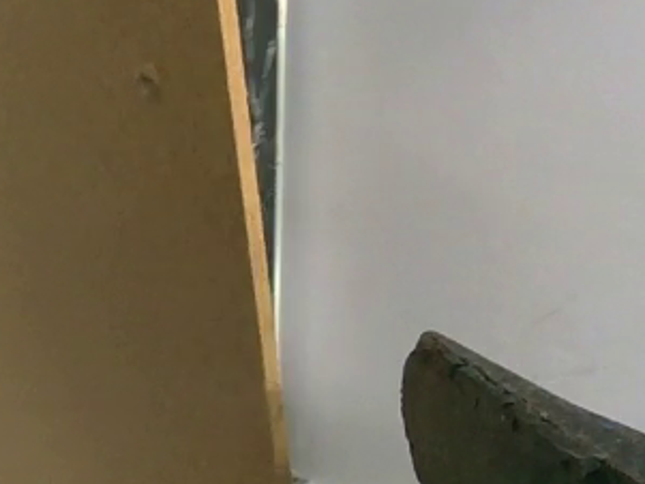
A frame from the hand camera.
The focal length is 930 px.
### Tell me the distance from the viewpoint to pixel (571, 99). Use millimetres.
680 mm

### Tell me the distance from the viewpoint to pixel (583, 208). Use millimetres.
691 mm

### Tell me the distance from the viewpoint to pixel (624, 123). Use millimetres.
668 mm

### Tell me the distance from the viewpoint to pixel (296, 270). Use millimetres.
807 mm

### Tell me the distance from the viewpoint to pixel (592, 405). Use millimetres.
718 mm

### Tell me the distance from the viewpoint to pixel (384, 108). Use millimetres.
741 mm

